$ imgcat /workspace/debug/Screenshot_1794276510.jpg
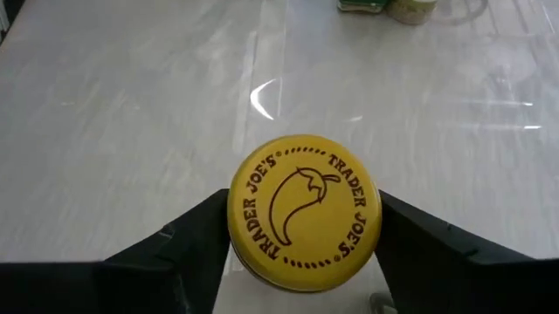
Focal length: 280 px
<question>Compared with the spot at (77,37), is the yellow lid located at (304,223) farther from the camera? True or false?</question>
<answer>False</answer>
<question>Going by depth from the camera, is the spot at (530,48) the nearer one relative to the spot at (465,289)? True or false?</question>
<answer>False</answer>
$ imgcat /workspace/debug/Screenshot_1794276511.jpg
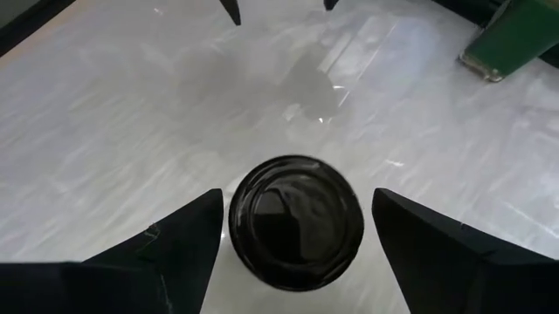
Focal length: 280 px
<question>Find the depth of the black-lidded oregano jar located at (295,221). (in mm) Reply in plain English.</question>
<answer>Depth: 94 mm.</answer>
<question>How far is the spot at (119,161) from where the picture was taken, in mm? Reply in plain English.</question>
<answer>199 mm, roughly.</answer>
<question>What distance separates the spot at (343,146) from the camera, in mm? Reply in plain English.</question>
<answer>Looks like 222 mm.</answer>
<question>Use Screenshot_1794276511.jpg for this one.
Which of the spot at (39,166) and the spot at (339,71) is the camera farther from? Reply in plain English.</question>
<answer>Farther: the spot at (339,71)</answer>
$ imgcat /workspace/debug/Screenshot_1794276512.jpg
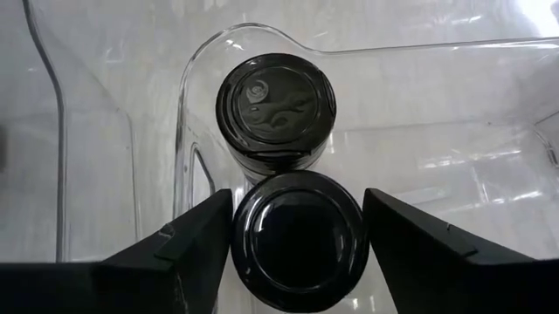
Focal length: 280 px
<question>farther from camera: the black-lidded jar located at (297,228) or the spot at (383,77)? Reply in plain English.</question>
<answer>That would be the spot at (383,77).</answer>
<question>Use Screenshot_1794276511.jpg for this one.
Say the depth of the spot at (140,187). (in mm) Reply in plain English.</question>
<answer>The spot at (140,187) sits about 195 mm away.</answer>
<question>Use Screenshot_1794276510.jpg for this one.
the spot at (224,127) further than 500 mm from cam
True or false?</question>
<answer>False</answer>
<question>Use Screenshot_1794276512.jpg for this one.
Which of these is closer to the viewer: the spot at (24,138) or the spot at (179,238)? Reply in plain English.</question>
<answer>The spot at (179,238) is in front.</answer>
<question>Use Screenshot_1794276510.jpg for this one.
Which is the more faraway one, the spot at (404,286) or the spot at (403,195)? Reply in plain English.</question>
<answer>The spot at (403,195) lies farther out.</answer>
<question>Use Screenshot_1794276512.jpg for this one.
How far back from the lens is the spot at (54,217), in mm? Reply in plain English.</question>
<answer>Estimated at 203 mm.</answer>
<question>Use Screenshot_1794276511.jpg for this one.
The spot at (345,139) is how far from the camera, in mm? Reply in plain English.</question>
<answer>Approximately 224 mm.</answer>
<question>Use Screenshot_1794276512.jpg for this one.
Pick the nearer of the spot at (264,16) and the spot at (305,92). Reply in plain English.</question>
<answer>The closer one is the spot at (305,92).</answer>
